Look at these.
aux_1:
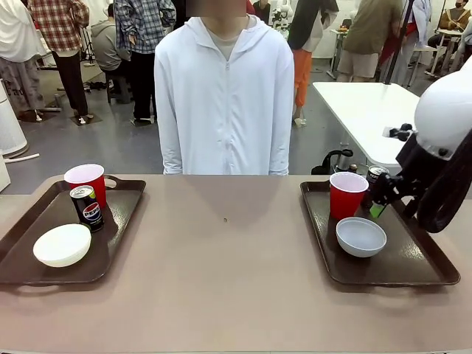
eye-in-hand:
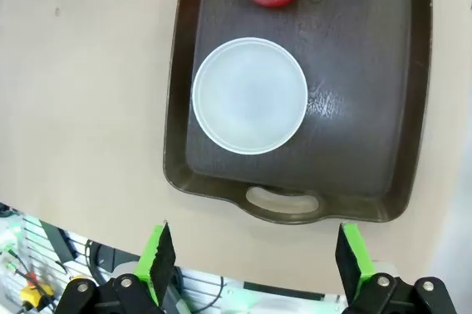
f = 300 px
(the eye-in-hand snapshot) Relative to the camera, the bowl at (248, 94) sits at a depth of 13.1 inches.
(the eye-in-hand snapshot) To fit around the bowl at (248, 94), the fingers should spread 4.9 inches.
